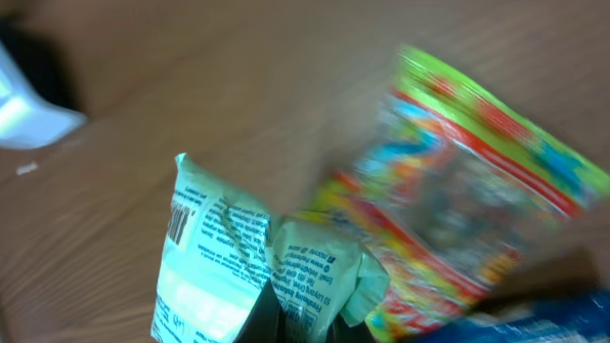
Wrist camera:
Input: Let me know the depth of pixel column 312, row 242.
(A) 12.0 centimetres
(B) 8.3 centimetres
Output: B
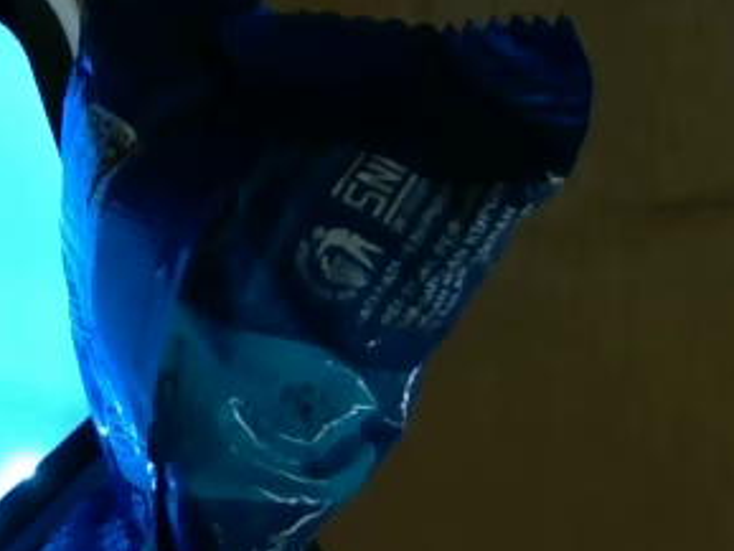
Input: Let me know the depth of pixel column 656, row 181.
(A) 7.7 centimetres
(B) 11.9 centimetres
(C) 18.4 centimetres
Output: C
